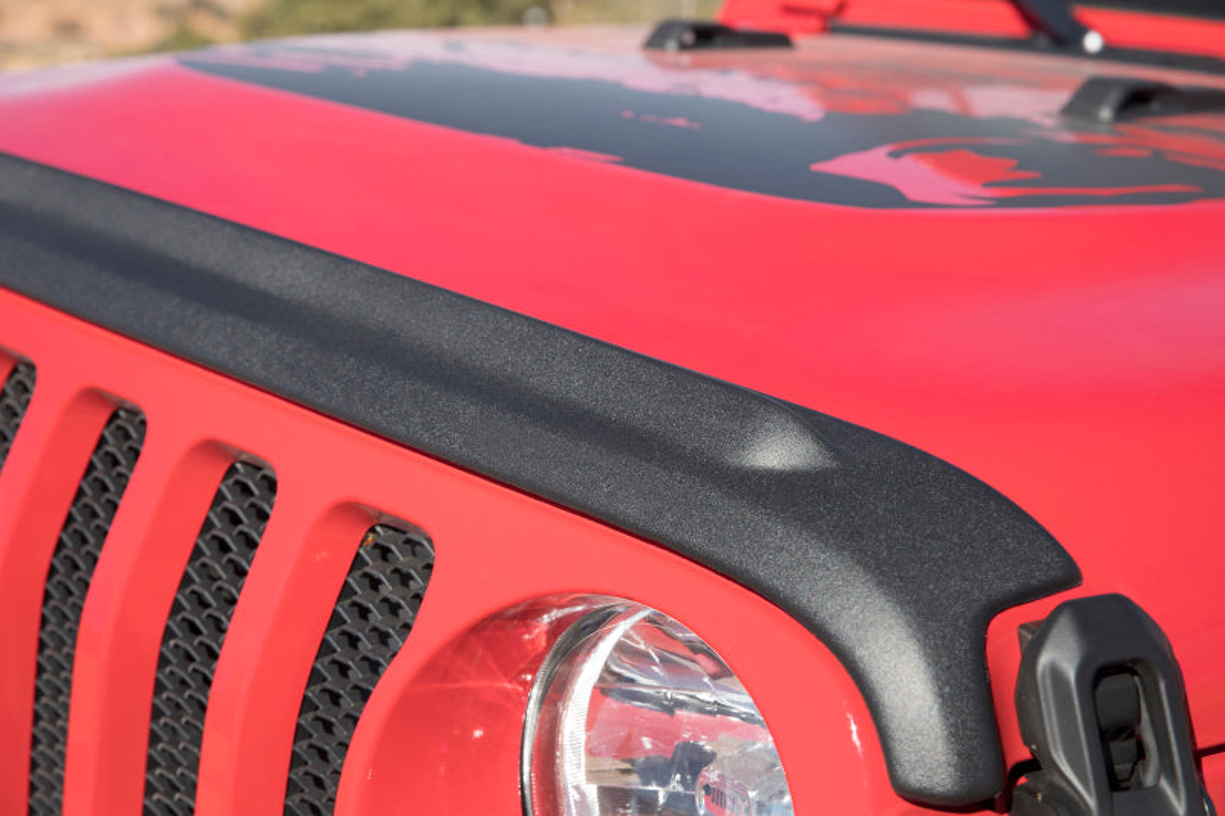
[request] What's the range from the camera to the black mesh grille insert at 72,599?
[reply] The camera is 1.28m from the black mesh grille insert at 72,599.
